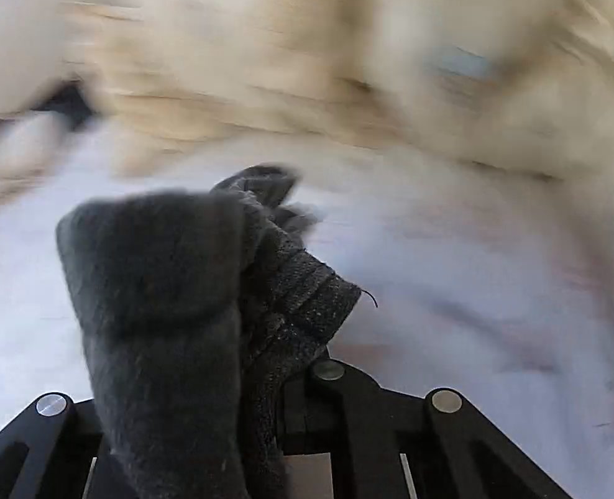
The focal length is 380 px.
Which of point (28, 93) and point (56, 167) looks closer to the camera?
point (56, 167)

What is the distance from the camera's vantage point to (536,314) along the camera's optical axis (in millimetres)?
194

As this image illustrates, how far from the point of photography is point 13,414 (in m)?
0.313

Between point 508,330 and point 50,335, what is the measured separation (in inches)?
18.01

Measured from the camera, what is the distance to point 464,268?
237mm

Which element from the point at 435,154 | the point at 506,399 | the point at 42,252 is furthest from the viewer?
the point at 42,252

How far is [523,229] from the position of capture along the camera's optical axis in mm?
229

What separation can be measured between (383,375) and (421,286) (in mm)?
63

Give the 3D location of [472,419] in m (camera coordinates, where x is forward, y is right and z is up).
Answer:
(0.067, 0.034, -0.035)

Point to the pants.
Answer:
(164, 284)

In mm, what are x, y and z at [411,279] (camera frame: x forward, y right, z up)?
(251, 71, -21)

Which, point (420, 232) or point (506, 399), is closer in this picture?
point (506, 399)

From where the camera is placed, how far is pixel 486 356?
197 mm

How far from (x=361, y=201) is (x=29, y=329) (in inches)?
17.27

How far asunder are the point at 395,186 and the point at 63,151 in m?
0.881

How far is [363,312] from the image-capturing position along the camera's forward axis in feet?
0.826

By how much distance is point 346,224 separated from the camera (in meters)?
0.307

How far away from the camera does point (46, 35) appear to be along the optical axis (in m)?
1.136
